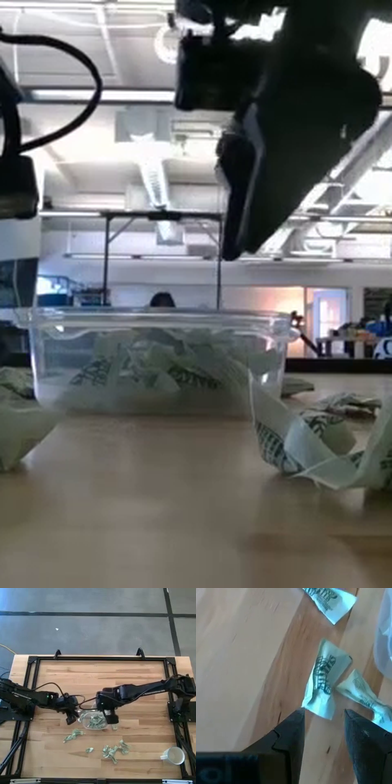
Input: For the hand to aim right at the crumpled packet at (323, 677), up or down according to its camera?
Output: Shift up, then it points at the crumpled packet at (323, 677).
Input: How far is the crumpled packet at (323, 677) from where the picture was taken? No need to be exact.
Output: About 13 cm.
